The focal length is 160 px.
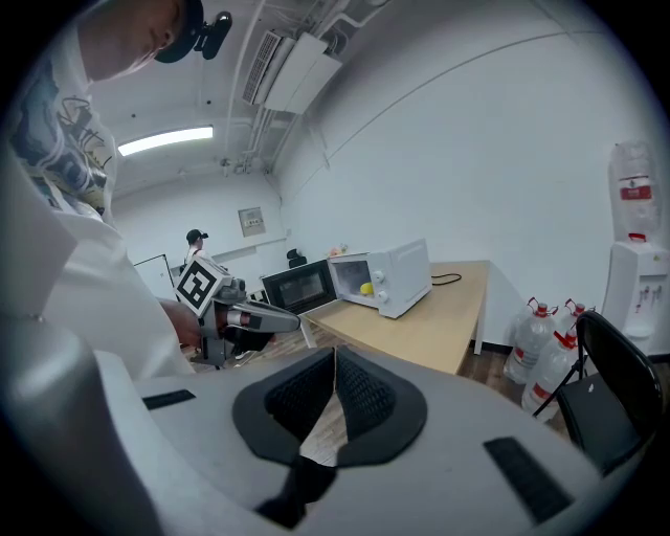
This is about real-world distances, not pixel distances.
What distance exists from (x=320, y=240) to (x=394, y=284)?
185.7 cm

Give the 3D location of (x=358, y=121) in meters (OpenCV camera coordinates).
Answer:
(0.221, -1.455, 1.236)

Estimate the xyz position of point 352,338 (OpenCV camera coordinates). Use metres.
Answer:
(0.054, 0.237, 0.510)

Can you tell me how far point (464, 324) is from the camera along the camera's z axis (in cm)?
38.7

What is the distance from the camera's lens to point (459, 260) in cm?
96.9

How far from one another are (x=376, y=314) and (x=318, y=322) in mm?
262

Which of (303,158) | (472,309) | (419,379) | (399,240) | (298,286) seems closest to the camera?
(419,379)

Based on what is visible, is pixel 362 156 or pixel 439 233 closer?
pixel 439 233

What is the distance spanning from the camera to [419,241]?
59.8 cm

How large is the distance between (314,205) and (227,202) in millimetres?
1741

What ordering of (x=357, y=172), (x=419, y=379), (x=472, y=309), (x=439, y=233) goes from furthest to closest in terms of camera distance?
(x=357, y=172)
(x=439, y=233)
(x=472, y=309)
(x=419, y=379)

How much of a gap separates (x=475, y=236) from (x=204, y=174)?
389.0 centimetres

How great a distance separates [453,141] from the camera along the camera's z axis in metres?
0.744

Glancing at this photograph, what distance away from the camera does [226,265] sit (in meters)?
2.502

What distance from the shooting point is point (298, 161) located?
215.4cm

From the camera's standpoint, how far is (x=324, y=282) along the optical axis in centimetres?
84.3

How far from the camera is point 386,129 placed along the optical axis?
3.501 ft

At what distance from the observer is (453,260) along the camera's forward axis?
39.33 inches

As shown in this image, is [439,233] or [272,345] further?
[272,345]

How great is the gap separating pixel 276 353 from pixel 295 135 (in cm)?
311.2

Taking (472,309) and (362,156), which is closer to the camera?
(472,309)

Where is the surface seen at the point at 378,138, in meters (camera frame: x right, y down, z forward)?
(0.376, -1.157, 1.158)

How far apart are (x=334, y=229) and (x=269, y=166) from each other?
221.4 centimetres
